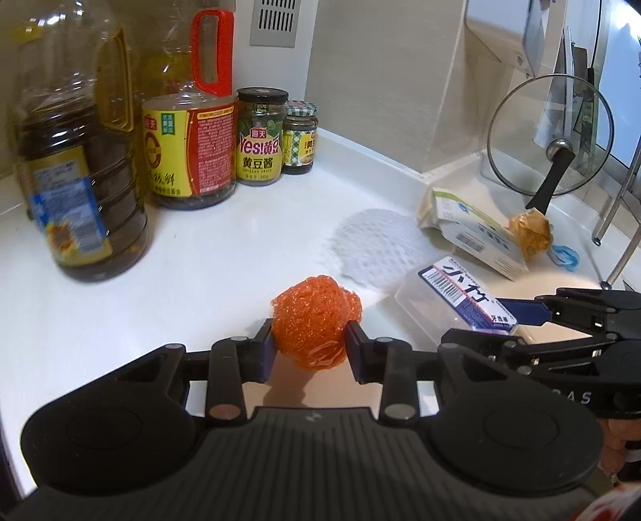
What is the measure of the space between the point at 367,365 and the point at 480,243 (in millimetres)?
251

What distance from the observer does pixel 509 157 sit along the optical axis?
2.006 feet

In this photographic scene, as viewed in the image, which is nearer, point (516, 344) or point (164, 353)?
point (164, 353)

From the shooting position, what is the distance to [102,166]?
0.178 m

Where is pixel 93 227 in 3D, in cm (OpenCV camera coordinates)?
(-17.3, -2.2, 19.0)

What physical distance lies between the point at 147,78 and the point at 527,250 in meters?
0.512

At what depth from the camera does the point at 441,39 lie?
9.91 inches

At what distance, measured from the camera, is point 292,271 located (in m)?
0.273

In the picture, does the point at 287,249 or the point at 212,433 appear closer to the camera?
the point at 212,433

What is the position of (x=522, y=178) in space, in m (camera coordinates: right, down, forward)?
(0.524, -0.192, 0.591)

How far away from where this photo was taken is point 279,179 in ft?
1.341

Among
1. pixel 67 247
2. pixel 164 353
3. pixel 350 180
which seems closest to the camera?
pixel 164 353

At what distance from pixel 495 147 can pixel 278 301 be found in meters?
0.753

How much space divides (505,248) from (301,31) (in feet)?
1.341

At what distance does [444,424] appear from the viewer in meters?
0.053

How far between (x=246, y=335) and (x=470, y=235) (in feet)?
0.795

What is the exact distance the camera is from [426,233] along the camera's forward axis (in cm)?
35.2

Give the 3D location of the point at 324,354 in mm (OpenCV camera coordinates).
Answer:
(6, 47, 136)

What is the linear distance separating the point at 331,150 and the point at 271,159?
0.109 meters

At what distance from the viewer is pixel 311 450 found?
0.049 metres

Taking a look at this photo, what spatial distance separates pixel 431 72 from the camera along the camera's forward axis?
11.14 inches

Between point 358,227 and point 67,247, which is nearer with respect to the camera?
point 67,247

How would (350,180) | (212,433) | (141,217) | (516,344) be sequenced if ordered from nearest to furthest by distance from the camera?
(212,433) → (516,344) → (141,217) → (350,180)
